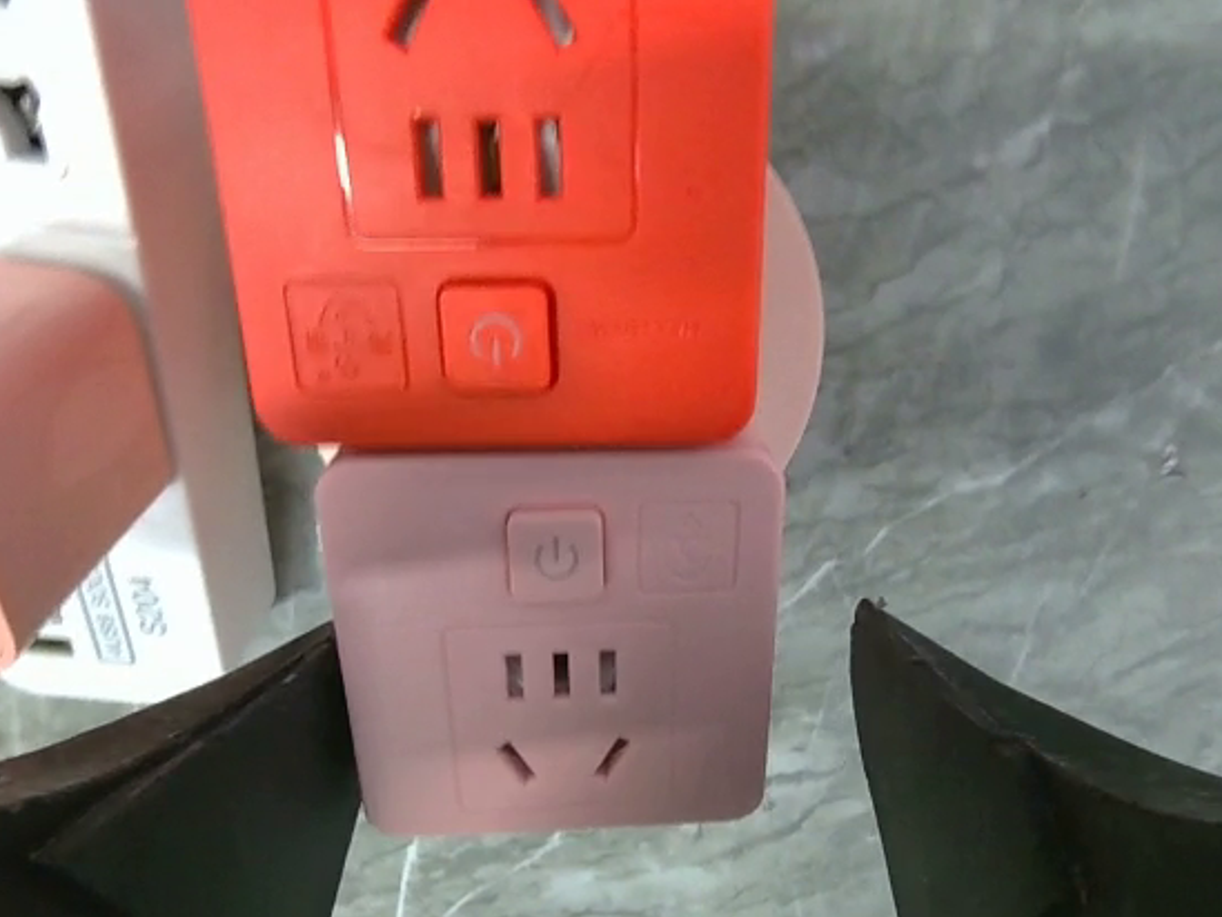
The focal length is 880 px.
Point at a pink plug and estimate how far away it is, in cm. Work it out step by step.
Location: (557, 619)
Endpoints: (340, 645), (773, 631)
Size in the image = √((773 - 340)² + (645 - 631)²) = 433 px
Real size ≈ 5.3 cm
Distance = focal length · real size / size in the image = 880 · 5.3 / 433 = 10.8 cm
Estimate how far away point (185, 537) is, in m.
0.16
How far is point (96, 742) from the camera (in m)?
0.09
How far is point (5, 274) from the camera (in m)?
0.13
